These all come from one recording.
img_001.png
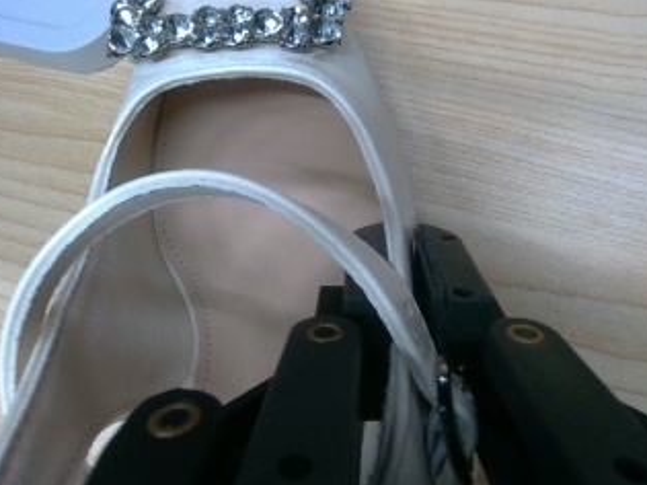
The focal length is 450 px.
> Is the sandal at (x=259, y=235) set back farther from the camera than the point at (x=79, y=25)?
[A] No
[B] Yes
A
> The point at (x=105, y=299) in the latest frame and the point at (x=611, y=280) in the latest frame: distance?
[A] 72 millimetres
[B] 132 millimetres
B
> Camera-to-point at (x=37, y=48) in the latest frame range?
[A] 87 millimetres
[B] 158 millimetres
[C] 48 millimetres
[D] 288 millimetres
B
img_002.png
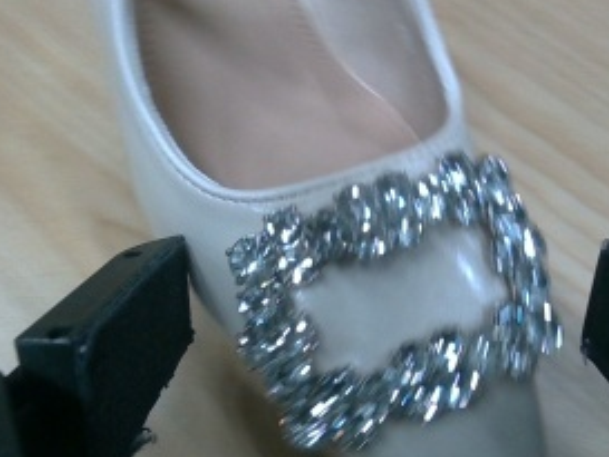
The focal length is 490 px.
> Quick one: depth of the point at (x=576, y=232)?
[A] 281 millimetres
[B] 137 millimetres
B
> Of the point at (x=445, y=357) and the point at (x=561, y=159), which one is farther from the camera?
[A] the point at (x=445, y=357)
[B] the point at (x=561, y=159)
B
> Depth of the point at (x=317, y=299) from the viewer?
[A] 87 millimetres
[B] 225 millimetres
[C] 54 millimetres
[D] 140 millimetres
A
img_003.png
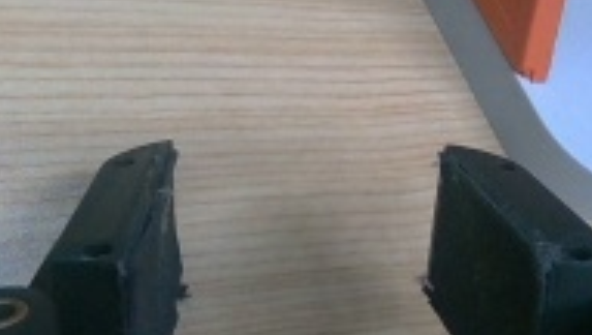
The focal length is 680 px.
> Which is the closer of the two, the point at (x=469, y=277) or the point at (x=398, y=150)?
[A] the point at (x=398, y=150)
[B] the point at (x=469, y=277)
B
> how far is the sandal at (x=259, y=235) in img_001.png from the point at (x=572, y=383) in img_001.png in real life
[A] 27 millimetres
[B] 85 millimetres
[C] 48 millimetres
B
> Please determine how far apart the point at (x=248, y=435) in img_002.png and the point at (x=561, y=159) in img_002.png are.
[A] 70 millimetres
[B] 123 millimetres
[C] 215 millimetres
B
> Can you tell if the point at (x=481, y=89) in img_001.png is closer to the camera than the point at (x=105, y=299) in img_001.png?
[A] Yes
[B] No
B
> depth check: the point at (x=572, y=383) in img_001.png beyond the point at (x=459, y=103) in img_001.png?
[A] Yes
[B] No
B
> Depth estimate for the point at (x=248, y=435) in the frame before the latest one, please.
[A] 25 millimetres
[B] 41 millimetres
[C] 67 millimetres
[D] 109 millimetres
D
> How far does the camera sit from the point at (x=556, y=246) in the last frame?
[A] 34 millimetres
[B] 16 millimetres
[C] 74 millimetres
C
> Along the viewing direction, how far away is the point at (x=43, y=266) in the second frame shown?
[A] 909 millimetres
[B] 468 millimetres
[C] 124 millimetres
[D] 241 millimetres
C
